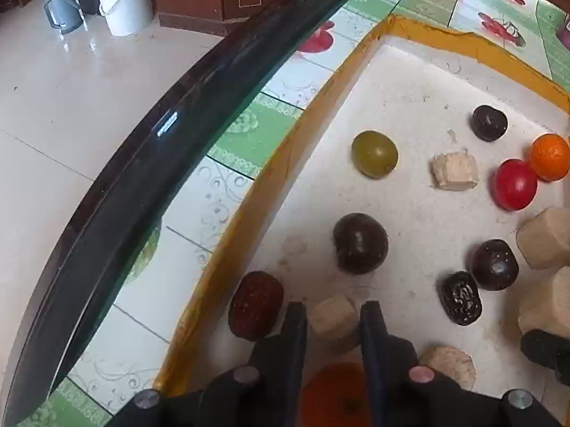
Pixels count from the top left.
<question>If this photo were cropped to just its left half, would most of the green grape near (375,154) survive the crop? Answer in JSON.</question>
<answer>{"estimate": "no"}</answer>
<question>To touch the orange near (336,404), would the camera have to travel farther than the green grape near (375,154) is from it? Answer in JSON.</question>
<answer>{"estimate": "no"}</answer>
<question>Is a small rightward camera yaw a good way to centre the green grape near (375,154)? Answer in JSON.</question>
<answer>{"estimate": "yes"}</answer>
